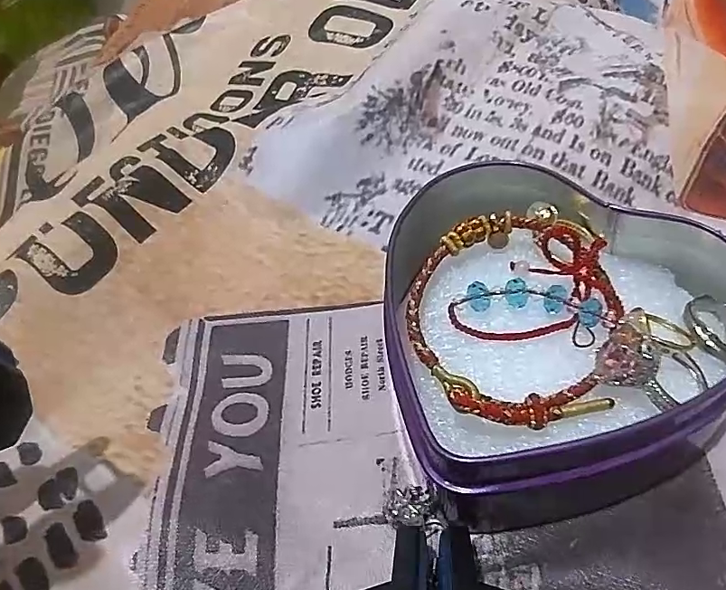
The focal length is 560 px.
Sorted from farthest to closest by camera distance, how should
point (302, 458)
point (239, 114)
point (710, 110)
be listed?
point (239, 114) > point (710, 110) > point (302, 458)

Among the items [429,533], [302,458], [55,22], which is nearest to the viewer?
[429,533]

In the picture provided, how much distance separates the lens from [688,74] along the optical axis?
0.208 meters

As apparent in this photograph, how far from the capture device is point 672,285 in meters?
0.135

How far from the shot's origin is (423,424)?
0.351 feet

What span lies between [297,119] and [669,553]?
18.7cm

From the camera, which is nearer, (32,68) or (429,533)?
(429,533)

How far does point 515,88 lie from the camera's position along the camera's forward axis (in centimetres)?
21.3

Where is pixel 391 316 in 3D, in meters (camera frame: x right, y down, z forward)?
(0.007, 0.005, 0.132)

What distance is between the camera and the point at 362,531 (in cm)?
12.2

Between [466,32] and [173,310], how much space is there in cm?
16.4

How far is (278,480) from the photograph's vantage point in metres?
0.134

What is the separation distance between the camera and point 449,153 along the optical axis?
204mm

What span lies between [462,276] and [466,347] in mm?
24

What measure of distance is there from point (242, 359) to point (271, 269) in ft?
0.117

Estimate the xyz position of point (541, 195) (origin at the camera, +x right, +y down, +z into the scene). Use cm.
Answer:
(5.1, -3.0, 15.6)

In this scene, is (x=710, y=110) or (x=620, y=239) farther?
(x=710, y=110)

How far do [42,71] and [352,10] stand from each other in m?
0.916

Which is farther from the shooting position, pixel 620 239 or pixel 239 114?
pixel 239 114

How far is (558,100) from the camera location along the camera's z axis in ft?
0.671

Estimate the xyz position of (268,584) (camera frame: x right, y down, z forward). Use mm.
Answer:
(-23, 65, 114)

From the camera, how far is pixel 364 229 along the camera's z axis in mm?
195
